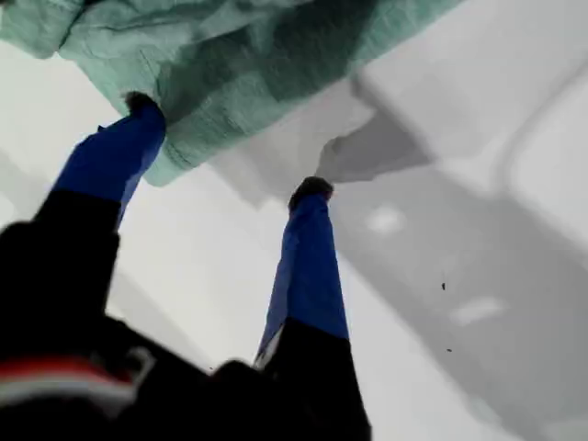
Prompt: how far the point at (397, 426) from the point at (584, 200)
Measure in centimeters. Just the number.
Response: 13.0

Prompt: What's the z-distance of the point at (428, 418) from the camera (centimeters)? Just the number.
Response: 19.0

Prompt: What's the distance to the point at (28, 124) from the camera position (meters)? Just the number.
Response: 0.209

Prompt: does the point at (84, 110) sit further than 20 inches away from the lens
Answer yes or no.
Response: No

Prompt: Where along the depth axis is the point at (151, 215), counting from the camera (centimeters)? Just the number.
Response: 20.3

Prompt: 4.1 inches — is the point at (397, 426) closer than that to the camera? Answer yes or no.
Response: No

